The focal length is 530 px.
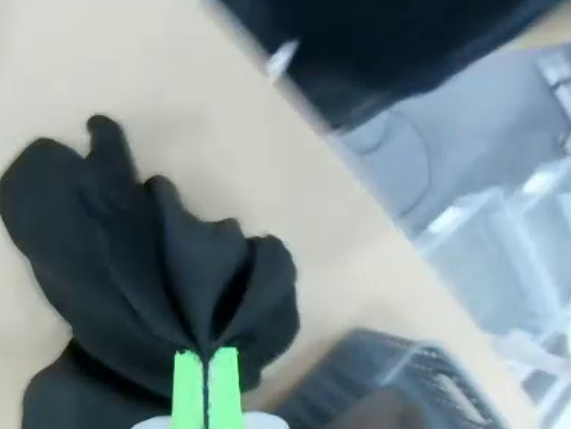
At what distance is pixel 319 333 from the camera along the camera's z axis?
517 mm

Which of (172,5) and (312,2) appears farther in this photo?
(312,2)

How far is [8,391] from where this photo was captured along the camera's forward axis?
42.4 cm

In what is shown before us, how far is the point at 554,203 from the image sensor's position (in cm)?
168.2

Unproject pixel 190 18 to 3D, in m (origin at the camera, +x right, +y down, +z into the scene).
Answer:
(-0.087, -0.186, 0.475)

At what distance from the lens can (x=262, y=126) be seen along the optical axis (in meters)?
0.497

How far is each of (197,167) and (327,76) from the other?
23.9 cm

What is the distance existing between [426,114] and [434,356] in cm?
125.3

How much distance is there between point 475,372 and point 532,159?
1.351 metres

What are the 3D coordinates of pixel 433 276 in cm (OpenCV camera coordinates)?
(16.0, 6.5, 55.7)

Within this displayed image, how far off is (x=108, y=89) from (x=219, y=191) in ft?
0.455

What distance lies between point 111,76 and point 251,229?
0.192 metres

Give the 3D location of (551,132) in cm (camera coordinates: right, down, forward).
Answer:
(96.1, -30.7, 174.4)

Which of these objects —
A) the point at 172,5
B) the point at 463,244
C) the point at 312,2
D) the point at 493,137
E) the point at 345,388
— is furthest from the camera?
the point at 493,137

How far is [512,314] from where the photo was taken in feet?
5.222

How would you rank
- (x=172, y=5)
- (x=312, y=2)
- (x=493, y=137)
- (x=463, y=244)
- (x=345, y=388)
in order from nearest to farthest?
(x=345, y=388)
(x=172, y=5)
(x=312, y=2)
(x=463, y=244)
(x=493, y=137)

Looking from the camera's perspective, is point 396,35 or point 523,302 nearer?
point 396,35

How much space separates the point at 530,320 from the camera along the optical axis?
1.598m

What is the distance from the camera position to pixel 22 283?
0.430 m

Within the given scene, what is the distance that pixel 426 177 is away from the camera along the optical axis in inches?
61.84

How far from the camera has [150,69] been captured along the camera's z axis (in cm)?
46.5

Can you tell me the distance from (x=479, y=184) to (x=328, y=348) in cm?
127.9
